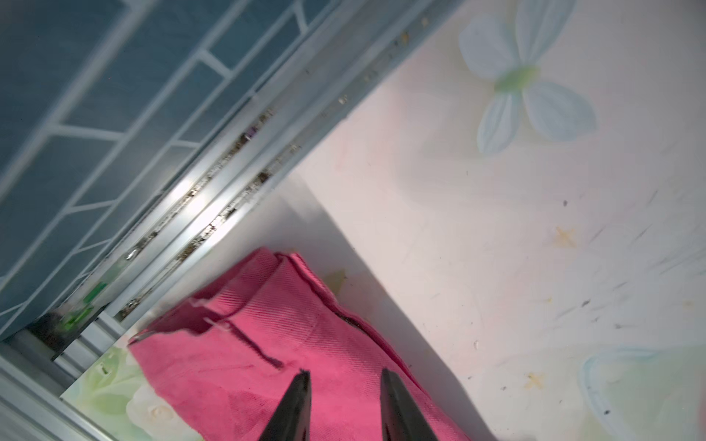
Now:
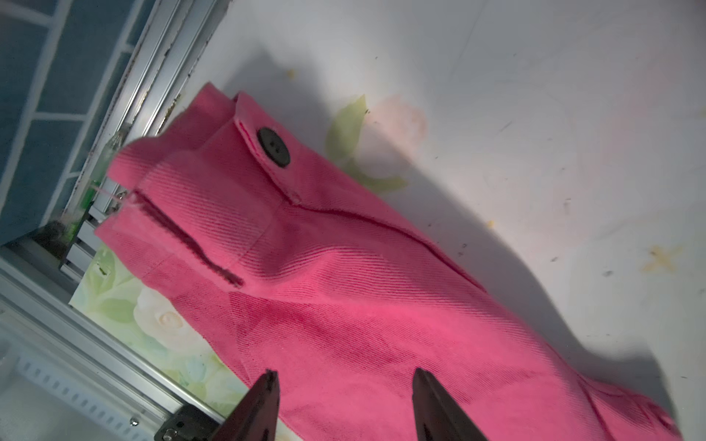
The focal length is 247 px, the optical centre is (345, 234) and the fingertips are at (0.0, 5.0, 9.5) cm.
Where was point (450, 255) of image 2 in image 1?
[405, 363]
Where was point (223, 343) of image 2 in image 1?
[217, 435]
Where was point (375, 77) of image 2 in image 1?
[353, 258]
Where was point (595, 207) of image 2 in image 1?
[493, 346]
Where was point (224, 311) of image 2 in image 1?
[222, 409]
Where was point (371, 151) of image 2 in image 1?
[347, 301]
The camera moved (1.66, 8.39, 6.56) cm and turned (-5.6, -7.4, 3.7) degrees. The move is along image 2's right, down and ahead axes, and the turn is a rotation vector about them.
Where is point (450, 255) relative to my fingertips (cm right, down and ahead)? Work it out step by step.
Match in image 1: (405, 363)
Lens distortion: small, but non-square pixels can throw off triangulation
Depth by eye ≈ 17.8 cm
Right of the camera = (x − centre x) × depth ÷ focal length = (450 − 345) × 17.8 ÷ 247 = 7.6 cm
Down from the camera = (y − centre y) × depth ÷ focal length = (255 − 234) × 17.8 ÷ 247 = 1.5 cm
From the fingertips = (right, down, depth) − fingertips = (7.6, 1.5, 17.8) − (0.0, 5.0, 9.5) = (7.6, -3.5, 8.3) cm
Between the fingers? no
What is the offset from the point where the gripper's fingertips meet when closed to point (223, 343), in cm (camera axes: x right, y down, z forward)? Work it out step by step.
Match in image 1: (217, 435)
Lens distortion: small, but non-square pixels can throw off triangulation
Depth by eye ≈ 19.0 cm
Right of the camera ≈ -9.4 cm
Down from the camera ≈ 7.8 cm
From the fingertips = (right, down, depth) − fingertips = (-9.4, 7.8, 19.0) − (0.0, 5.0, 9.5) = (-9.4, 2.8, 9.5) cm
Between the fingers? no
